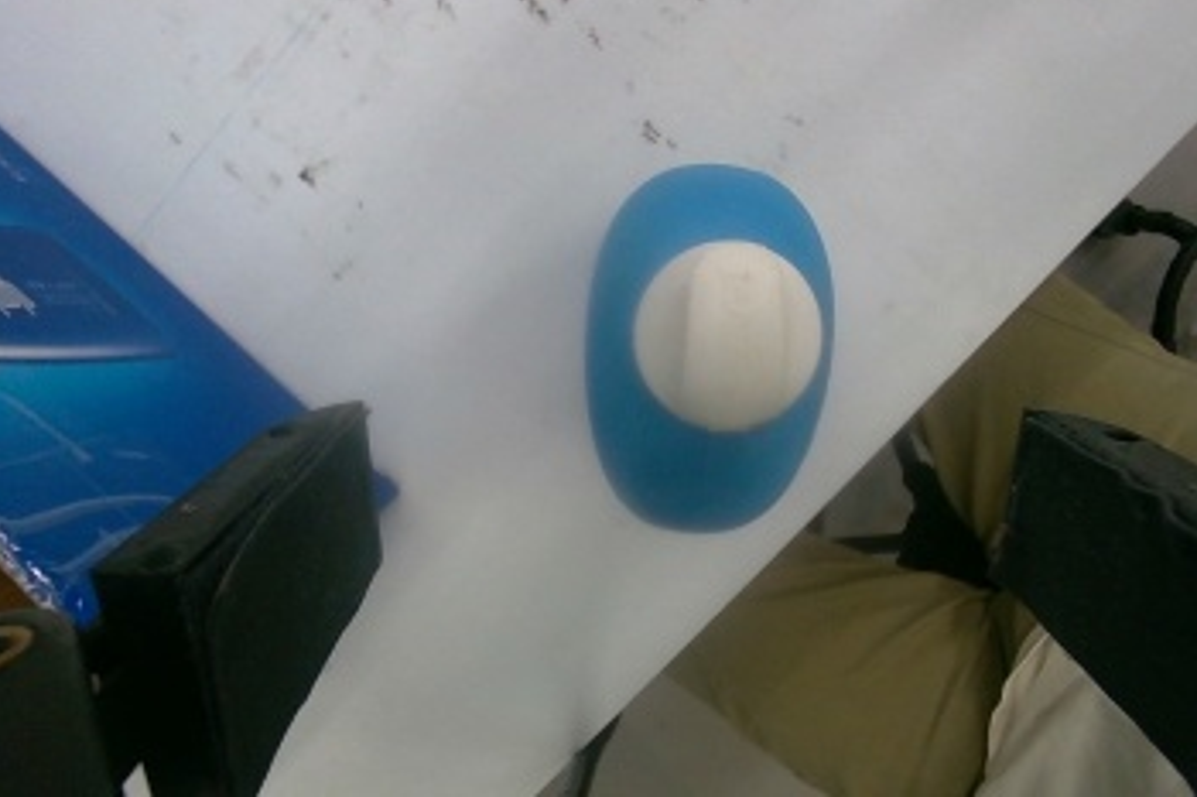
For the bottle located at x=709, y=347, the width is 46 mm.
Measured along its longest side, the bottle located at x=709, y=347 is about 79 mm.
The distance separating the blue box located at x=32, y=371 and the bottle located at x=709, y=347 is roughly 197 mm.
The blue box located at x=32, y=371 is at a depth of 206 mm.
